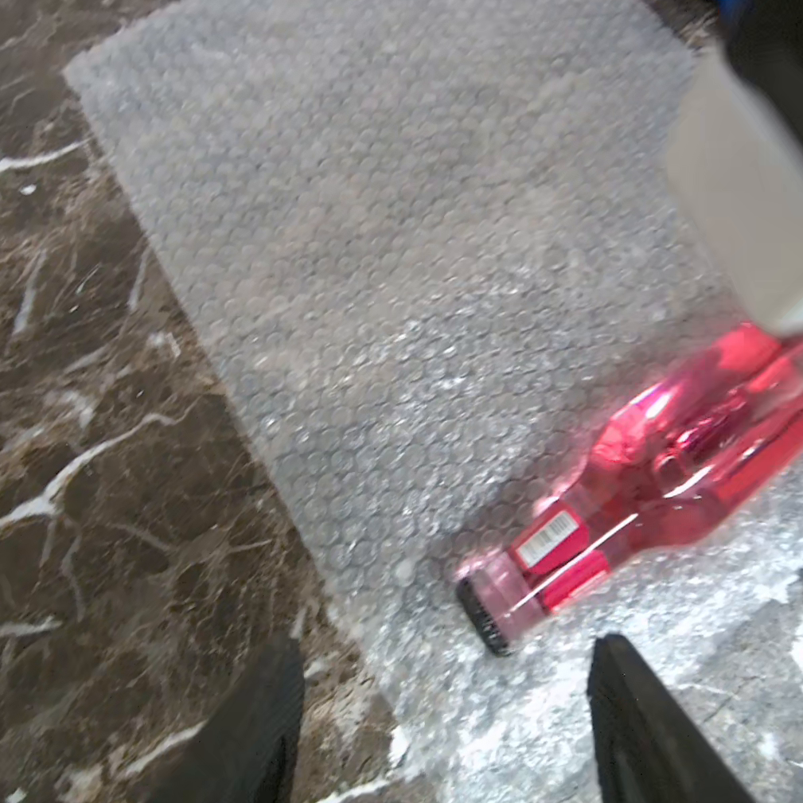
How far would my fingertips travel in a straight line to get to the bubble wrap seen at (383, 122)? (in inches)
approximately 10.4 in
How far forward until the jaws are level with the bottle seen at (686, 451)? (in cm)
approximately 9.6 cm
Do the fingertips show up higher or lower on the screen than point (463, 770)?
higher
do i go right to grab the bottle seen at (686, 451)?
yes
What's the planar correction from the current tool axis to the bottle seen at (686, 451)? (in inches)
3.4 in right, 1.0 in down
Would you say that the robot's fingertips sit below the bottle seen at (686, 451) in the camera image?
yes
